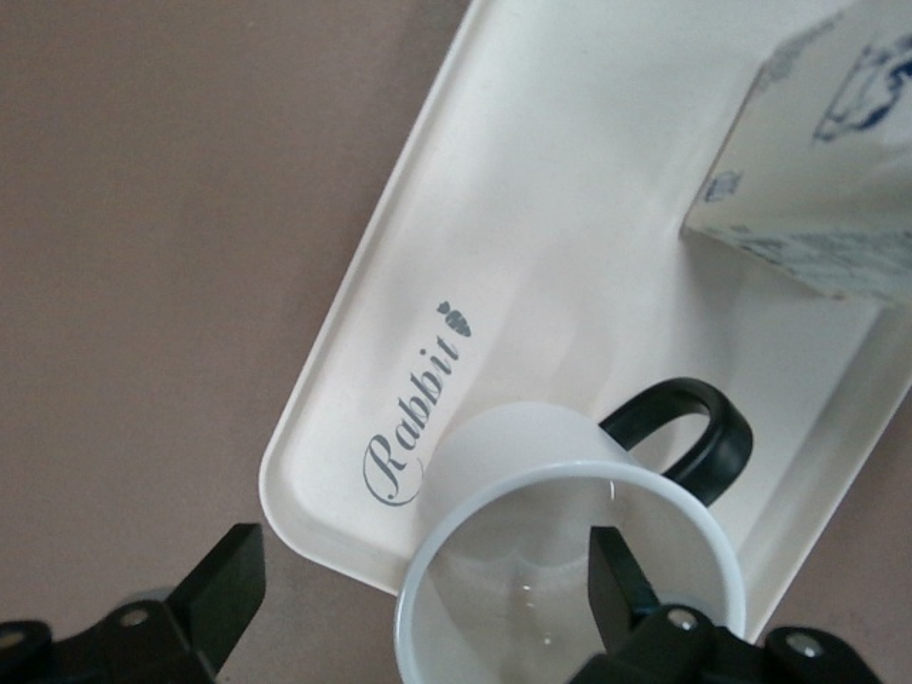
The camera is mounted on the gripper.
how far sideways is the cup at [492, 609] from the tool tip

2.3 centimeters right

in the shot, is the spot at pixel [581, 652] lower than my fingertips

yes

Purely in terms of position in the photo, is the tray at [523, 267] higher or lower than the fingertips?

higher

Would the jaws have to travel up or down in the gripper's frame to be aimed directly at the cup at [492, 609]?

down

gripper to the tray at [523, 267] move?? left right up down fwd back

3.5 centimeters right, 8.9 centimeters up, 6.3 centimeters forward

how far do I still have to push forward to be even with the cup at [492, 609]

6.0 centimeters

